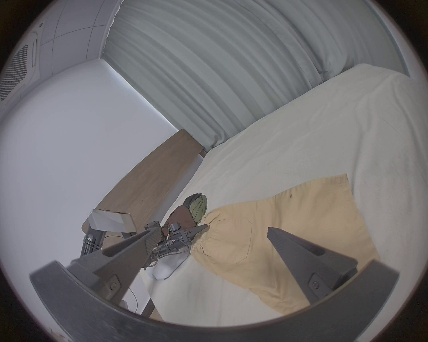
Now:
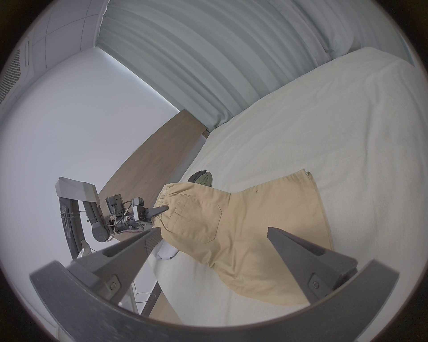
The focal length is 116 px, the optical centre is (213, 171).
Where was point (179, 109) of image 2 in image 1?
[178, 128]
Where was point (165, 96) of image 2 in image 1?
[164, 115]
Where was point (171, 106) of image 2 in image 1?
[170, 125]
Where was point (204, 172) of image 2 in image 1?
[200, 195]
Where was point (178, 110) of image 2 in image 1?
[177, 129]
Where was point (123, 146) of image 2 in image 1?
[121, 163]
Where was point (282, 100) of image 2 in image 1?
[275, 125]
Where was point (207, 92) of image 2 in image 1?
[205, 114]
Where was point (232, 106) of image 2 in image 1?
[229, 128]
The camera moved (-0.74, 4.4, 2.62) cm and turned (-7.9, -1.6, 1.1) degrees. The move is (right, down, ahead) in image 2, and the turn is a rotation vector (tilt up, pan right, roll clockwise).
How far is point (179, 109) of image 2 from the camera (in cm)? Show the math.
In image 1: (178, 128)
Lens distortion: too large to triangulate
Estimated depth ≈ 131.8 cm
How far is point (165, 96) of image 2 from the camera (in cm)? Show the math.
In image 1: (164, 115)
Lens distortion: too large to triangulate
Estimated depth ≈ 121.8 cm
